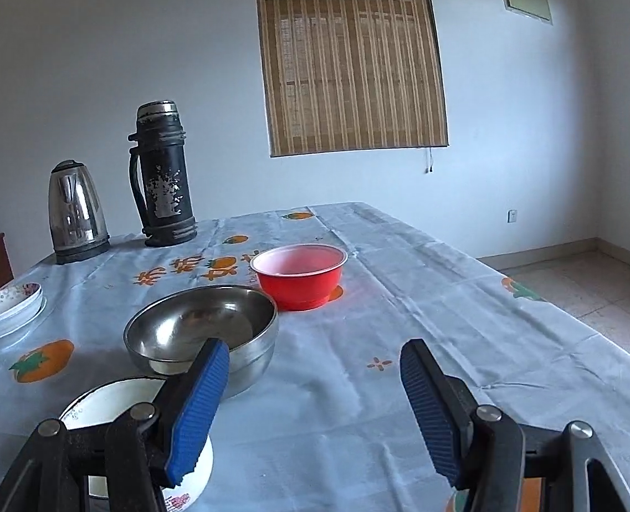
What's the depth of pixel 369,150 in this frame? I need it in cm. 206.9 centimeters
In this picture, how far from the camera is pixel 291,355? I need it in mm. 307 millimeters
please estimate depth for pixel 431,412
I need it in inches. 3.3 inches
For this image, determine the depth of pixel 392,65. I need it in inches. 75.6 inches
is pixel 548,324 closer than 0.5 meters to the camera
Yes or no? Yes
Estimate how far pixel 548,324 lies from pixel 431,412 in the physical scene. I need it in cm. 30.3 centimeters
